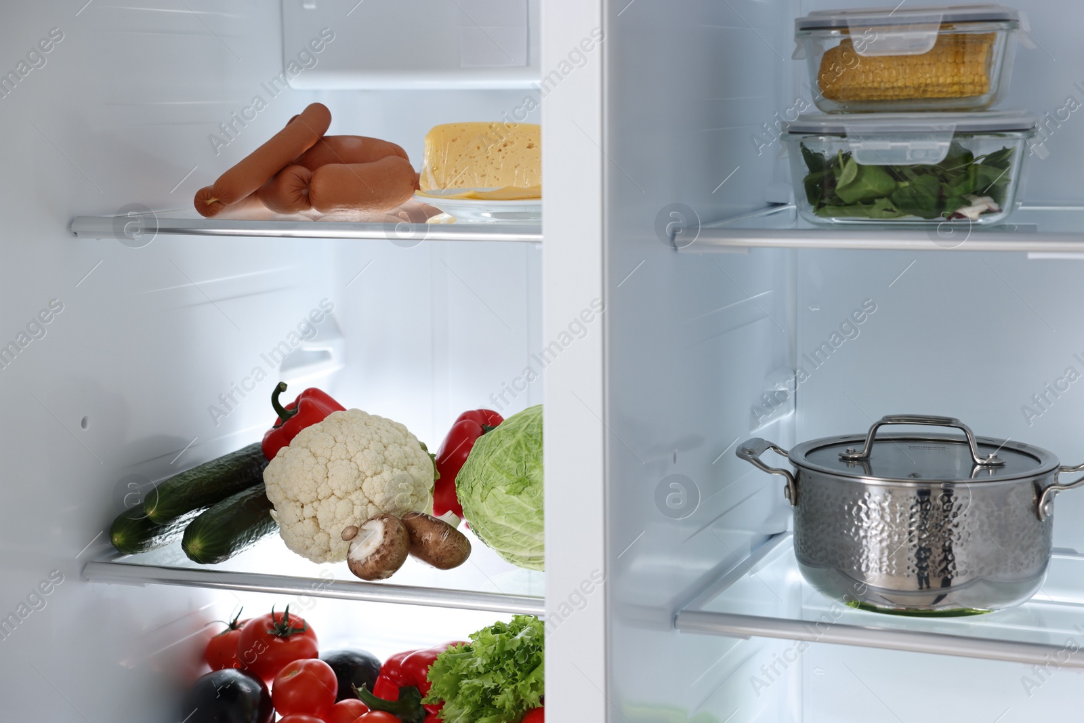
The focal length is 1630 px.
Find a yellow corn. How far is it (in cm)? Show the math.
Location: (908, 72)
Opposite edges: (818, 80), (989, 63)
Size in pixels = √((989 - 818)² + (80 - 63)²) = 172 px
Actual size ≈ 13.1 cm
Distance from the camera = focal length · actual size / size in pixels = 1630 · 13.1 / 172 = 124.1 cm
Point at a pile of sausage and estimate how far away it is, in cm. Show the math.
Location: (312, 173)
Opposite edges: (198, 192), (410, 164)
Size in pixels = √((410 - 198)² + (192 - 164)²) = 214 px
Actual size ≈ 18.4 cm
Distance from the camera = focal length · actual size / size in pixels = 1630 · 18.4 / 214 = 140.1 cm
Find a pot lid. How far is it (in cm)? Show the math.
Location: (924, 455)
Opposite edges: (791, 450), (1056, 459)
Size in pixels = √((1056 - 791)² + (459 - 450)²) = 265 px
Actual size ≈ 20.8 cm
Distance from the camera = focal length · actual size / size in pixels = 1630 · 20.8 / 265 = 127.9 cm
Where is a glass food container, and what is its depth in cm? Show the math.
Location: (908, 164)
Opposite edges: (791, 169), (1024, 162)
Size in pixels = √((1024 - 791)² + (169 - 162)²) = 233 px
Actual size ≈ 17.5 cm
Distance from the camera = focal length · actual size / size in pixels = 1630 · 17.5 / 233 = 122.4 cm
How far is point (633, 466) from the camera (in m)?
1.17
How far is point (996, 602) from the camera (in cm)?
123.6
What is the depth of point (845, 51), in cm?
125.0
